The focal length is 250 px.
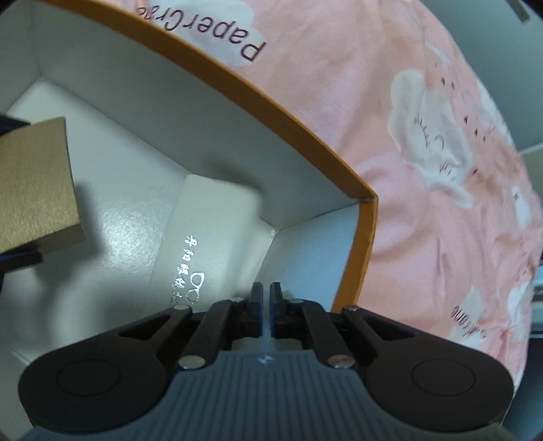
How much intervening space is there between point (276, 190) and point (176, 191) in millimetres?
81

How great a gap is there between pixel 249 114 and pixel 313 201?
7.1 centimetres

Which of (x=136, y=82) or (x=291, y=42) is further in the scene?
(x=291, y=42)

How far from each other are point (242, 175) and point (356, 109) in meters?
0.12

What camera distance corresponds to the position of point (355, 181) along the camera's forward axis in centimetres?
13.2

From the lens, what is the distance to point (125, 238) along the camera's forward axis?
6.66 inches

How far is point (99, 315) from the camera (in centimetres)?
15.0

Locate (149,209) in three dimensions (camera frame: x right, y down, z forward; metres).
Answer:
(-0.092, -0.016, 0.181)

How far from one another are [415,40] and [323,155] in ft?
0.98

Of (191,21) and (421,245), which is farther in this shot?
(421,245)

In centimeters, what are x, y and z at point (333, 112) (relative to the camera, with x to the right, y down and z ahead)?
(5.7, -10.1, 19.8)

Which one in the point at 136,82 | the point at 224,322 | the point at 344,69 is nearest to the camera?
the point at 224,322

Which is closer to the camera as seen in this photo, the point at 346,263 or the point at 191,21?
the point at 346,263

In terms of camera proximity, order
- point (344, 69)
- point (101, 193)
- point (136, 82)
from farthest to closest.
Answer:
point (344, 69) > point (101, 193) > point (136, 82)

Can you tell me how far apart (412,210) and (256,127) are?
178 millimetres

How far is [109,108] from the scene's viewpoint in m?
0.16

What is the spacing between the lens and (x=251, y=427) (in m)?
0.03

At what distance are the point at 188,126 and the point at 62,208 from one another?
94 millimetres

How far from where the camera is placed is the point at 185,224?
7.03 inches

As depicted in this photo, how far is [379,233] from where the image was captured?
212mm

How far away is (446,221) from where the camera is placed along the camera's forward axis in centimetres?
26.0

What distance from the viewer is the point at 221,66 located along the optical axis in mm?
101

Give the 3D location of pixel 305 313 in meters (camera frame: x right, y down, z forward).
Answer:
(0.014, 0.032, 0.092)
